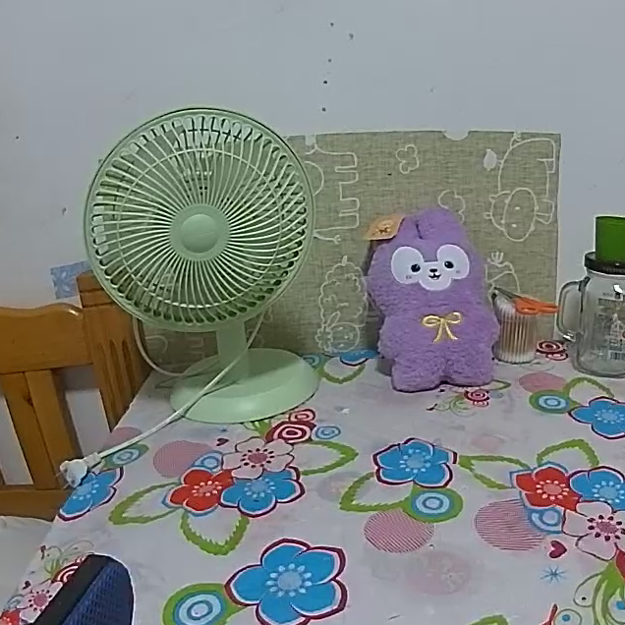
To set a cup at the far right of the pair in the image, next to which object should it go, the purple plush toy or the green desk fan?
The purple plush toy

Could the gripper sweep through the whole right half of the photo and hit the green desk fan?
No

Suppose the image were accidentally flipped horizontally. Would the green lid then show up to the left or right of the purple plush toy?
Left

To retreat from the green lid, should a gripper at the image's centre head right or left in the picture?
Left

